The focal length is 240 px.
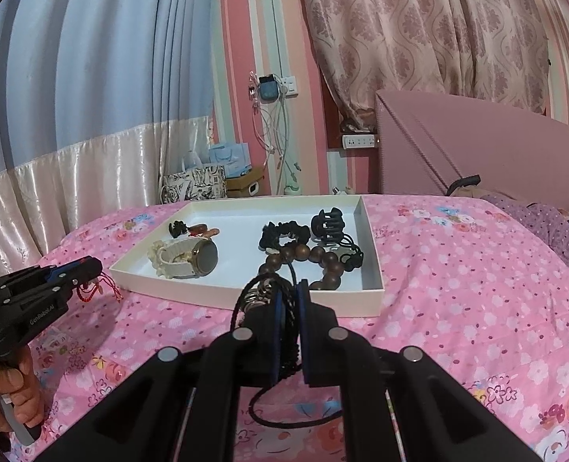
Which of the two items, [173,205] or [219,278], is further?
[173,205]

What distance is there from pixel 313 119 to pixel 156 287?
3.246 ft

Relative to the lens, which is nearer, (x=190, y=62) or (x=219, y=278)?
(x=219, y=278)

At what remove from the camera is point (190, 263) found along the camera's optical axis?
0.27 m

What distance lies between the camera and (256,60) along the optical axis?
929 millimetres

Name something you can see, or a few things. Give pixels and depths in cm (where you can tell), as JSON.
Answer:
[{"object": "white-strapped watch", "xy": [197, 259], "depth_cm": 27.3}, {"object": "pink floral bed", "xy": [465, 280], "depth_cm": 20.8}, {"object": "white tray", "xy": [367, 238]}, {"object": "red string bracelet", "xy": [98, 286]}, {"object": "black cord bracelet", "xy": [290, 333]}]

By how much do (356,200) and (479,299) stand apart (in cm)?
25.9

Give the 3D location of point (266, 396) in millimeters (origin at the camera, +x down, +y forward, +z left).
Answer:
(119, 145, 13)

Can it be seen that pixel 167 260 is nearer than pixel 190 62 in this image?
Yes

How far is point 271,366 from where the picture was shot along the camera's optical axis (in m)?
0.06

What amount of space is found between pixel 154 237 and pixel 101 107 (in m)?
0.51

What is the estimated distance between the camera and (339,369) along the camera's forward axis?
61mm

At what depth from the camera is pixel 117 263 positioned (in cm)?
27.5

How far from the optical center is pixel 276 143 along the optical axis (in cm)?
109.8

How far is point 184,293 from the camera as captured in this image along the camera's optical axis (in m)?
0.24

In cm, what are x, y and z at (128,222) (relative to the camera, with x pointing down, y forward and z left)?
(-1.5, 44.9, 33.8)

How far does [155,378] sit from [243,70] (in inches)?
48.18

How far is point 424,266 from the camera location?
0.24 meters
